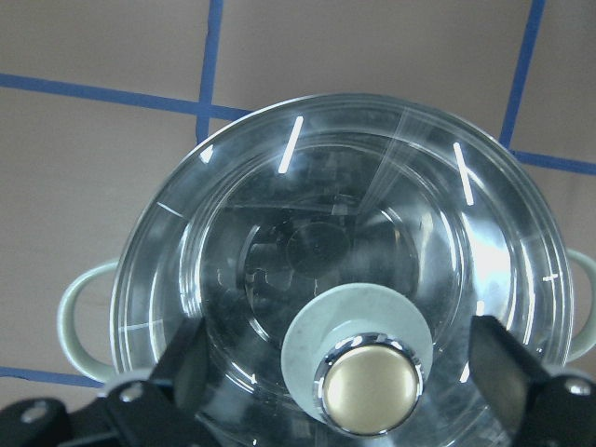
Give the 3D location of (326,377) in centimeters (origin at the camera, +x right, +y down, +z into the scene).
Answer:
(0.8, 6.0, 16.7)

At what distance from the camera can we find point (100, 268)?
0.821 ft

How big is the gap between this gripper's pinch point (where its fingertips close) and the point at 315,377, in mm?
27

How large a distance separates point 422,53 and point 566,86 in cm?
12.3

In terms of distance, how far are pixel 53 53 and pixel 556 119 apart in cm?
40.0

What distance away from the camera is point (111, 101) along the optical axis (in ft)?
1.10

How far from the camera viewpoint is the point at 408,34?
34.0cm

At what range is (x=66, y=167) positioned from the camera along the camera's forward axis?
1.127 ft

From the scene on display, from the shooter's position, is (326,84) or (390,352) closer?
(390,352)

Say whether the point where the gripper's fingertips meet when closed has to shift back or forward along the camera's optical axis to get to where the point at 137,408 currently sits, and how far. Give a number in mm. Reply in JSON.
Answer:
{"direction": "back", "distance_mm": 65}

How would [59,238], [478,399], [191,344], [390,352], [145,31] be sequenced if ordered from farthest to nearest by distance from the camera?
[59,238] → [145,31] → [478,399] → [390,352] → [191,344]

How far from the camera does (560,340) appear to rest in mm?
225

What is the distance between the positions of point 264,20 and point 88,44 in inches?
5.29

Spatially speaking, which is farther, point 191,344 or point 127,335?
point 127,335

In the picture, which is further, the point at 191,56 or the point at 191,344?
the point at 191,56

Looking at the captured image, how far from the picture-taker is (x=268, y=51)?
33.6 centimetres

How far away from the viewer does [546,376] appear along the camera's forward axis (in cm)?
10.9

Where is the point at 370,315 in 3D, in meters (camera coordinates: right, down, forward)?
(0.028, 0.040, 0.186)

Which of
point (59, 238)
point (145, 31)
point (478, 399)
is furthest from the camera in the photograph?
point (59, 238)

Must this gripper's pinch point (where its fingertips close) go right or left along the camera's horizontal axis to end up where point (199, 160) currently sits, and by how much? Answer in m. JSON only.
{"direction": "left", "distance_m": 0.065}

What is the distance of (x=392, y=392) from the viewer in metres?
0.17

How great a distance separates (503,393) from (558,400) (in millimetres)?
25

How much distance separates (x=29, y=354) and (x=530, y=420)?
1.318 feet

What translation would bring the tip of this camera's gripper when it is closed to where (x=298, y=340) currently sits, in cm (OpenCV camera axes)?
(-1.5, 1.3, 3.1)

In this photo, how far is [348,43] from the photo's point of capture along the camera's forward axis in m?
0.34

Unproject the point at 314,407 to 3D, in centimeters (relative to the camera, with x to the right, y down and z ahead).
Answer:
(0.4, 7.7, 18.2)

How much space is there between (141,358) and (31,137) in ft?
0.73
